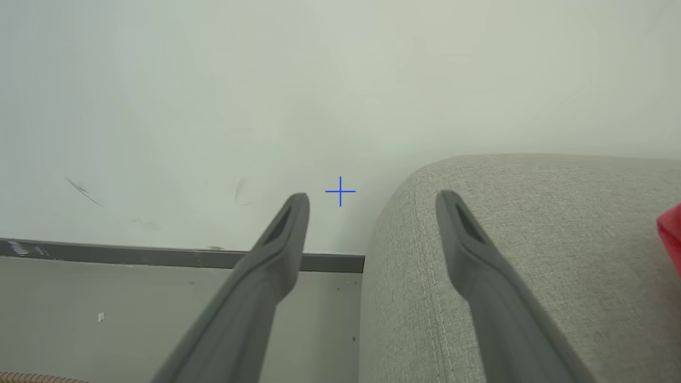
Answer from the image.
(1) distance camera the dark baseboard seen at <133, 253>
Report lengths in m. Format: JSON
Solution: {"estimate_m": 0.604}
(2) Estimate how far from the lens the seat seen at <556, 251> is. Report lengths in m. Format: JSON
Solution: {"estimate_m": 0.186}
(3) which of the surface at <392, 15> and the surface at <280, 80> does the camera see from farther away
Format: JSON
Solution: {"estimate": "surface at <280, 80>"}
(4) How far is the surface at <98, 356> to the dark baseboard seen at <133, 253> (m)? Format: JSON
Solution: {"estimate_m": 0.182}
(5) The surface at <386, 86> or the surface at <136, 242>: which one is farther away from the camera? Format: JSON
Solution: {"estimate": "surface at <136, 242>"}
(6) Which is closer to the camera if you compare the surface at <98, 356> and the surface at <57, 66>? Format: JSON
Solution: {"estimate": "surface at <57, 66>"}
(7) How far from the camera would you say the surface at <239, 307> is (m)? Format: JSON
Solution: {"estimate_m": 0.069}
